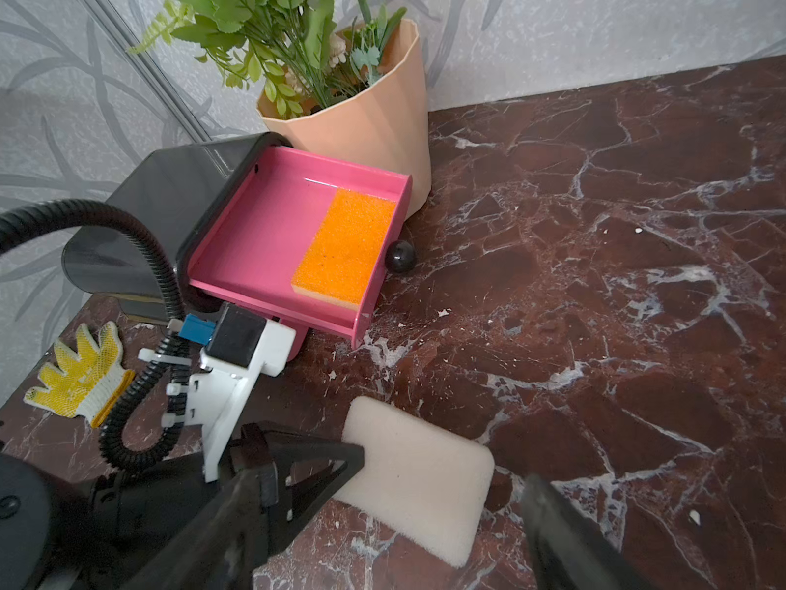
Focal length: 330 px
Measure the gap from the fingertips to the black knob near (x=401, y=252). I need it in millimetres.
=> 217
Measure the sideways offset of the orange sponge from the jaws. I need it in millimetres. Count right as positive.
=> -47
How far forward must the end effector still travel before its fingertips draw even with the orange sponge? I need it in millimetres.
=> 214
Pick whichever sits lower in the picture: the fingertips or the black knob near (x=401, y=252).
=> the fingertips
